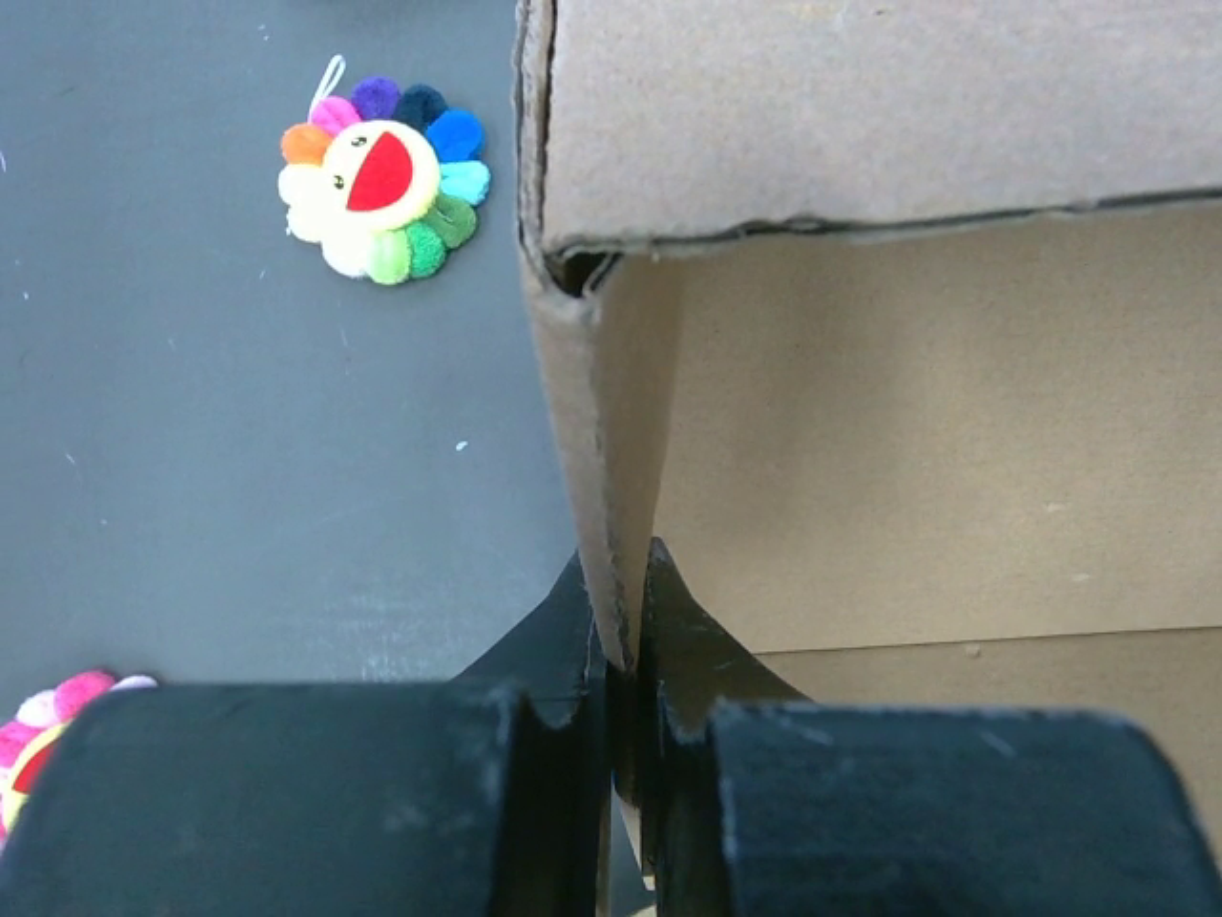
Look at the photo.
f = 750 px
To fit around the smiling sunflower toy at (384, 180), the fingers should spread 6.9 centimetres.
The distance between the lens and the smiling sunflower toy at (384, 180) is 24.9 centimetres.
